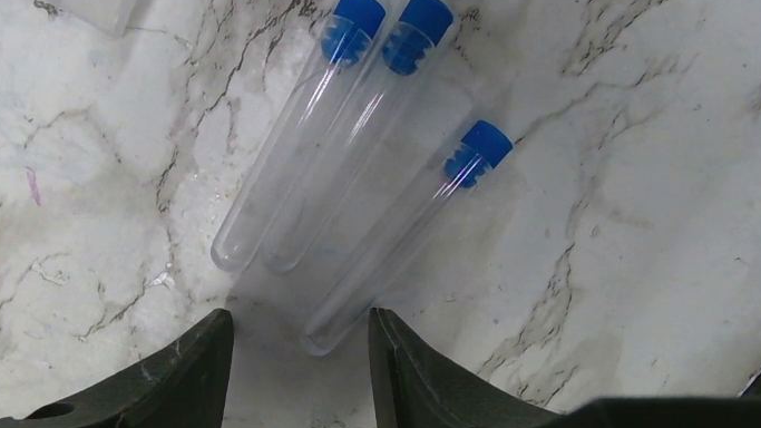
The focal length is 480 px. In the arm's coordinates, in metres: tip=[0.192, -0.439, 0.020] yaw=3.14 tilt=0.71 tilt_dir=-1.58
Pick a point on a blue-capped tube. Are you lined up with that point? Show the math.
Blue-capped tube: pixel (330, 75)
Where the gripper would land if it went straight down: (303, 316)
Error right in the image ≈ 0.008 m
Error up in the image ≈ 0.072 m
Image right, in the arm's axes = (cos(yaw), sin(yaw)) = (cos(3.14), sin(3.14)) = (-1.000, 0.002)
Image up, in the arm's axes = (-sin(yaw), cos(yaw)) = (-0.002, -1.000)
Move = error right * image right + error up * image up = 0.008 * (-1.000, 0.002) + 0.072 * (-0.002, -1.000) = (-0.008, -0.072) m
Target = tip + move = (0.192, -0.439) + (-0.008, -0.072) = (0.184, -0.511) m
Distance to move = sqrt((-0.008)^2 + (-0.072)^2) = 0.072 m
Lined up (within 0.02 m)? 0.072 >= 0.02, so no
